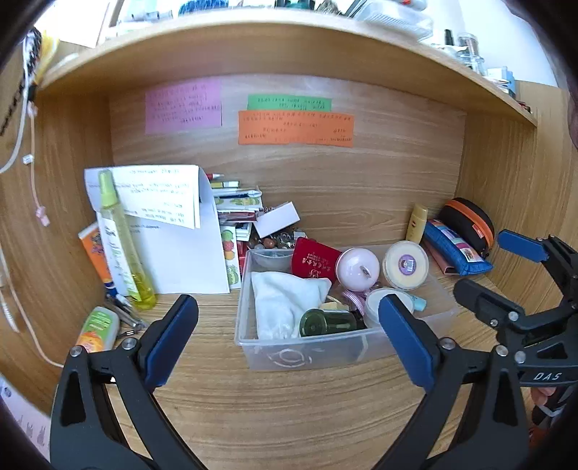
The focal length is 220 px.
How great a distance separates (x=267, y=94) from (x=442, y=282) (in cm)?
47.8

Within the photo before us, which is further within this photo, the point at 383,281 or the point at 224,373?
the point at 383,281

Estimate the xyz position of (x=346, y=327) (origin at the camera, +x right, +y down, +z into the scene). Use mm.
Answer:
(62, 100, 219)

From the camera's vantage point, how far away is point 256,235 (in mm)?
370

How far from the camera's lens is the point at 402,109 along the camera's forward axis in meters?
0.358

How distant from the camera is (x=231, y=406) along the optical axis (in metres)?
0.180

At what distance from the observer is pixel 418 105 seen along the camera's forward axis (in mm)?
354

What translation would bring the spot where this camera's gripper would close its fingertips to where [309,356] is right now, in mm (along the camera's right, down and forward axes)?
(21, 93, 77)

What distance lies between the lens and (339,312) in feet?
0.750

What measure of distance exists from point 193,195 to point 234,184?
0.133 meters

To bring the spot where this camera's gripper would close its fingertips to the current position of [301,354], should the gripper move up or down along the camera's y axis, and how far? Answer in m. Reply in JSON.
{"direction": "down", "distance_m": 0.087}

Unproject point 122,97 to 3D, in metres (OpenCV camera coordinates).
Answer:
(-0.313, -0.255, 0.266)

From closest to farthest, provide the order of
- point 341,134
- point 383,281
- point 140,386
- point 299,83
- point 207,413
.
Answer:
1. point 140,386
2. point 207,413
3. point 383,281
4. point 299,83
5. point 341,134

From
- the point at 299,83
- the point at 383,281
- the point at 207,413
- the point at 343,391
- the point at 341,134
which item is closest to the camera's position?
the point at 207,413

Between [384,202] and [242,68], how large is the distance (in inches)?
15.06

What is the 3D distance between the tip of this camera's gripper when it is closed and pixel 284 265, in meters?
0.209

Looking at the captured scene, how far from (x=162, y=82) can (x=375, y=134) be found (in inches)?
16.25

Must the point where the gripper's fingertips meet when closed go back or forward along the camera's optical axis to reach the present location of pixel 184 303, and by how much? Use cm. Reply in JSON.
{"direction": "back", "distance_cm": 3.5}

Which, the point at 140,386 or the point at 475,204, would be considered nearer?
the point at 140,386

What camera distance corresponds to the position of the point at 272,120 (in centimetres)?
34.9

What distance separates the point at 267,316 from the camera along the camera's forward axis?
0.251m

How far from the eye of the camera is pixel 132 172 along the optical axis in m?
0.210

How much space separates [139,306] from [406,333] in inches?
14.21

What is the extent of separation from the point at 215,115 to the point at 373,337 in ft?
1.306

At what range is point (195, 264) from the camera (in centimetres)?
31.3

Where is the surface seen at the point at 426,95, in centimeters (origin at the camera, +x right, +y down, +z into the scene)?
(27.5, -27.8, 31.7)

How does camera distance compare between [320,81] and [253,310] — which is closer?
[253,310]
